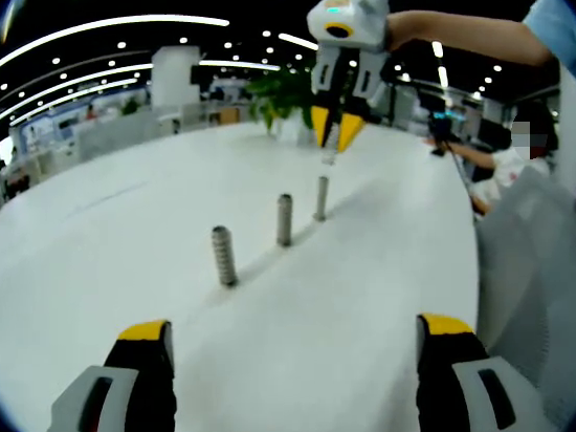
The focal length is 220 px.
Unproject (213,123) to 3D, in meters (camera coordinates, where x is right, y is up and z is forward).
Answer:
(-1.249, 1.545, 3.336)

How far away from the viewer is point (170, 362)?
0.232ft

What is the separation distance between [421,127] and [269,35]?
13.664ft

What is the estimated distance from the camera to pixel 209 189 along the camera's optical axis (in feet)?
1.219

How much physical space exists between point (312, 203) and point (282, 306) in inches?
7.55

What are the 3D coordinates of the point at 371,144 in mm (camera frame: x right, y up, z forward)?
(337, 292, 827)

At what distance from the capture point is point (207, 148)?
65.3cm

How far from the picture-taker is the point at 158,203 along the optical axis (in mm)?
319

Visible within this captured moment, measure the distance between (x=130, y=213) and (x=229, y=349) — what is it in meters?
0.280

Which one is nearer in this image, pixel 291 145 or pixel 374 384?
pixel 374 384

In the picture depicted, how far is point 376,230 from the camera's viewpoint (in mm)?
275

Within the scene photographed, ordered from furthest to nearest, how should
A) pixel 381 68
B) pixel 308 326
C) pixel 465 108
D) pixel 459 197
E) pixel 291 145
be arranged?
pixel 465 108
pixel 291 145
pixel 459 197
pixel 381 68
pixel 308 326

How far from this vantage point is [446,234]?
0.269 m

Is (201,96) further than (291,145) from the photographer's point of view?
Yes

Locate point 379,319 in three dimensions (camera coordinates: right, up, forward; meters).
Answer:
(0.075, -0.084, 0.157)

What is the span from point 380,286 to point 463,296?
3.90 inches

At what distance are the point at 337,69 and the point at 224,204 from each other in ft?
0.785

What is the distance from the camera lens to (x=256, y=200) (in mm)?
336

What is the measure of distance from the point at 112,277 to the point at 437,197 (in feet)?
1.797

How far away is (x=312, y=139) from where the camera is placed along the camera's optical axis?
0.758 m

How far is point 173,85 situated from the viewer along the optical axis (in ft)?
12.670

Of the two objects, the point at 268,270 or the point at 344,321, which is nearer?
the point at 344,321

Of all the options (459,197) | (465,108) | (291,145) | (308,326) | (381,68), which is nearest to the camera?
(308,326)
